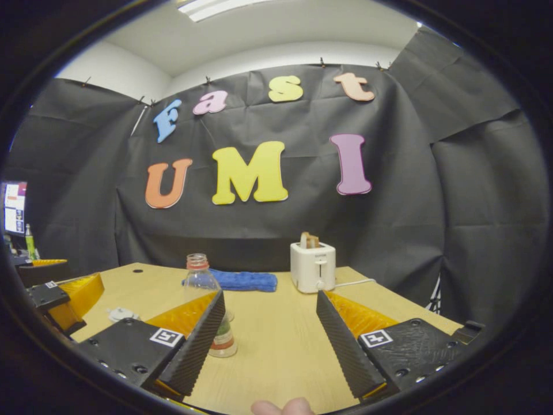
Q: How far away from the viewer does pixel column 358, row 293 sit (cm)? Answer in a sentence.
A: Pixel column 358, row 293 lies at roughly 48.6 centimetres from the camera.
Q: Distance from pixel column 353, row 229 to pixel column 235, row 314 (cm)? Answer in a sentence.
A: The actual distance between pixel column 235, row 314 and pixel column 353, row 229 is close to 58.5 centimetres.
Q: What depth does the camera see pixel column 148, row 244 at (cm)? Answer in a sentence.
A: From the viewpoint of this photo, pixel column 148, row 244 is 88.0 centimetres away.
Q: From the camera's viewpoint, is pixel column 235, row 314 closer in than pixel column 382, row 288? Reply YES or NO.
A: YES
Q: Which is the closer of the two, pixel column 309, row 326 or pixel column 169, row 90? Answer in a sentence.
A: Between pixel column 309, row 326 and pixel column 169, row 90, the lens is nearest to pixel column 309, row 326.
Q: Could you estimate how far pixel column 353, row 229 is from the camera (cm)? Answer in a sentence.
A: Pixel column 353, row 229 sits 72.9 centimetres from the camera.
